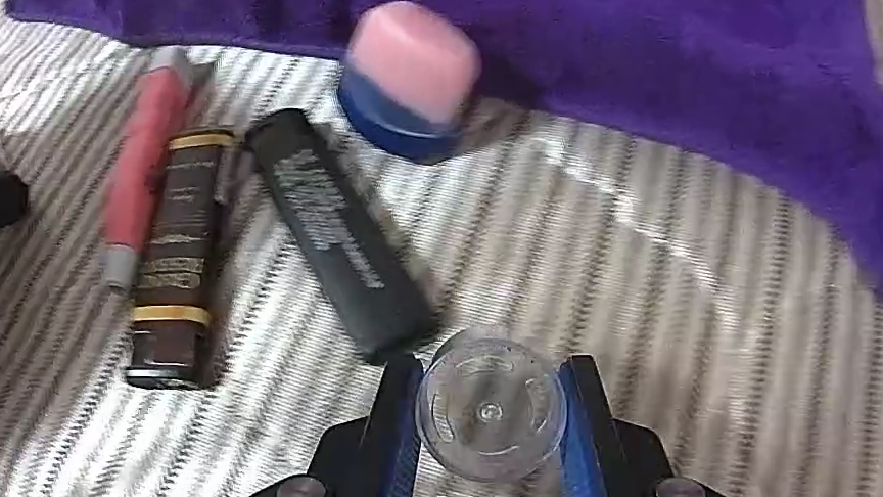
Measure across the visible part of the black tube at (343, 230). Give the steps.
Real size ≈ 2.0 cm
Endpoints: (301, 255), (371, 214)
Size in the image = √((371 - 301)² + (255 - 214)²) = 81 px
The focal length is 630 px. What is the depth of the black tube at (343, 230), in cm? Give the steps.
Distance = focal length × real size / size in the image = 630 × 2.0 / 81 = 15.6 cm
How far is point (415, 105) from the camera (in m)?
0.160
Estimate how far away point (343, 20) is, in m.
0.179
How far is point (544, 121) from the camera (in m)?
0.182
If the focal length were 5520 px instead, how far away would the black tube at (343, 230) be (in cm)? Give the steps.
Distance = focal length × real size / size in the image = 5520 × 2.0 / 81 = 136.3 cm
